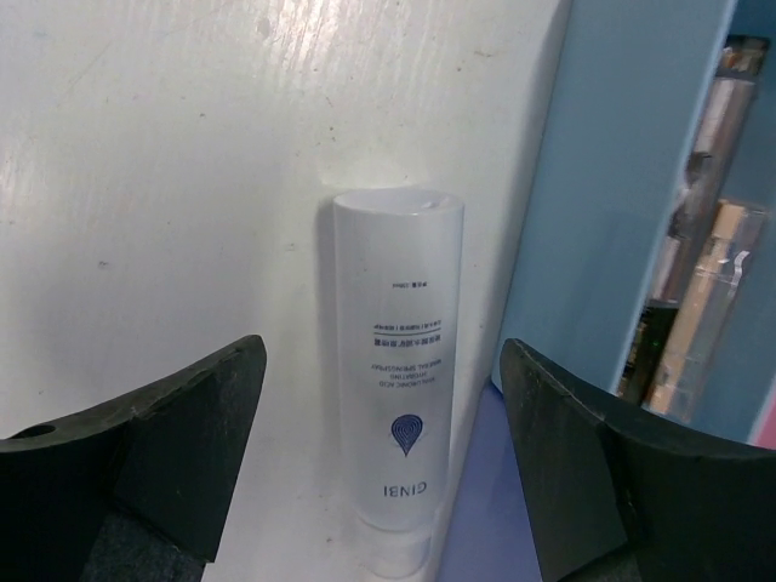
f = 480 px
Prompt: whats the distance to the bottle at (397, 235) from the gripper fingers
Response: roughly 3.6 cm

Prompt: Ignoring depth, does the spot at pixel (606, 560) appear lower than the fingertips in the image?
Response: yes

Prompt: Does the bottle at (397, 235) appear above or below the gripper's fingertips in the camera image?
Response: above

